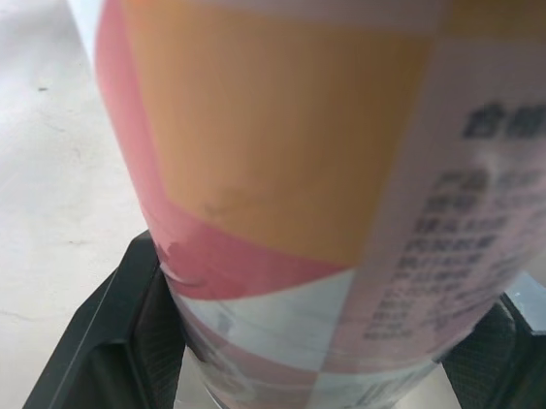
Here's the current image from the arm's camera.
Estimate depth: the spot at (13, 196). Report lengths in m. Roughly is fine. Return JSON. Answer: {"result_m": 0.13}
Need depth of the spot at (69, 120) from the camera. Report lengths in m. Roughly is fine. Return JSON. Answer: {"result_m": 0.16}
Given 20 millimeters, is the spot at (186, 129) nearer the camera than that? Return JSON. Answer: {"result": false}
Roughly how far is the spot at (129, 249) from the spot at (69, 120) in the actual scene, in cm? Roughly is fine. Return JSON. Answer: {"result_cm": 11}
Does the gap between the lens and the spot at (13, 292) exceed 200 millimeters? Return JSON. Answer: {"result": false}
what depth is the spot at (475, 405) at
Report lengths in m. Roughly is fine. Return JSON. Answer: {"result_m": 0.07}
